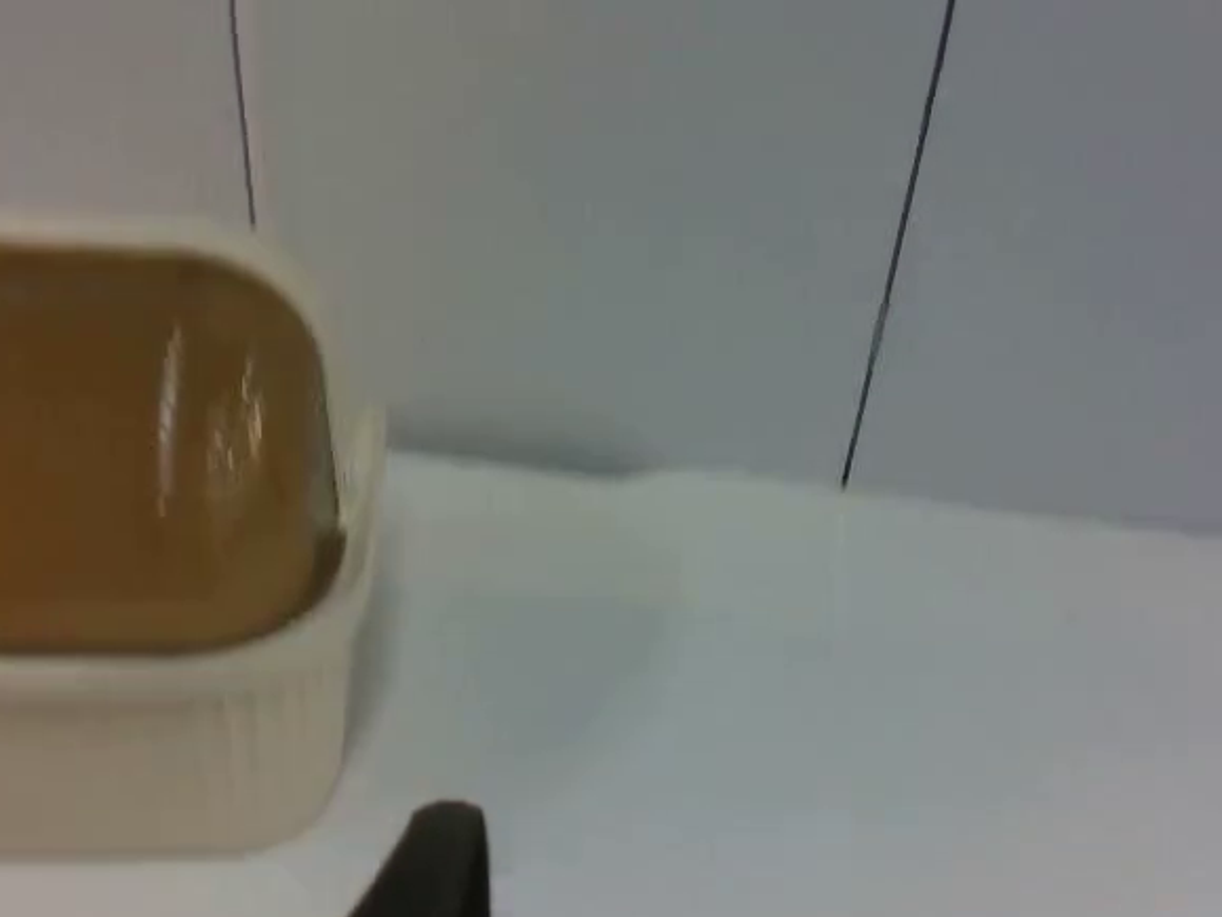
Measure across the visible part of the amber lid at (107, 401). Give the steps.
True span: about 16.1 cm
Edge pixels: (107, 247), (107, 650)
Apparent span = 650 - 247 = 403 px
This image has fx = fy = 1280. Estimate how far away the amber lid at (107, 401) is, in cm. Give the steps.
Depth = focal length * true span / apparent span = 1280 * 16.1 / 403 = 51.1 cm
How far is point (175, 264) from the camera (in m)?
0.521
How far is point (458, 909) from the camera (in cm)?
9.0
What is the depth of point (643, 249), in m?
0.793
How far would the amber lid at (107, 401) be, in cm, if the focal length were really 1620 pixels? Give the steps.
Depth = focal length * true span / apparent span = 1620 * 16.1 / 403 = 64.7 cm
